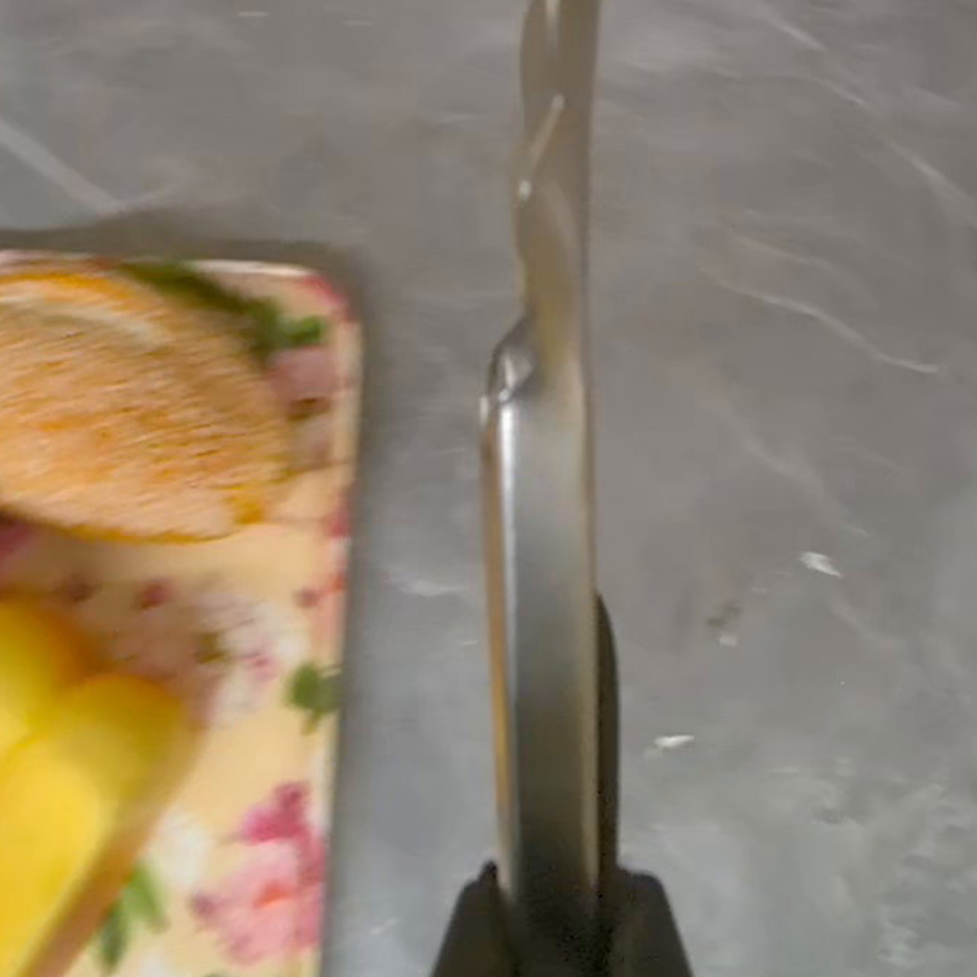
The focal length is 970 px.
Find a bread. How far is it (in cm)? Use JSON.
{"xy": [72, 395], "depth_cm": 25.3}
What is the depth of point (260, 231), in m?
0.327
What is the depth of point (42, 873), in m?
0.221
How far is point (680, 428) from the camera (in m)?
0.316
